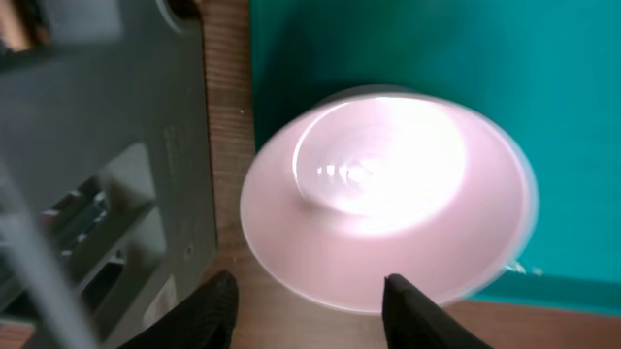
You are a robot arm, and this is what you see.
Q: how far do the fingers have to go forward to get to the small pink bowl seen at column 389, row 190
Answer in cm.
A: 6.9 centimeters or so.
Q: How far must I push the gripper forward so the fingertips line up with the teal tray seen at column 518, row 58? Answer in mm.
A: The teal tray seen at column 518, row 58: 74 millimeters.
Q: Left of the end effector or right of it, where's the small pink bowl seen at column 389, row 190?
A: Should be right.
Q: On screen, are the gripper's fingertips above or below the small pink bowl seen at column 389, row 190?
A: In the shot, the gripper's fingertips are below the small pink bowl seen at column 389, row 190.
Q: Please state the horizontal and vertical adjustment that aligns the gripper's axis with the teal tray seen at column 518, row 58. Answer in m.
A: The gripper should go 0.091 meters to the right and 0.058 meters up.
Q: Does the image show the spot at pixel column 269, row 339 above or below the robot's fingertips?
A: The spot at pixel column 269, row 339 appears below the robot's fingertips in the image.
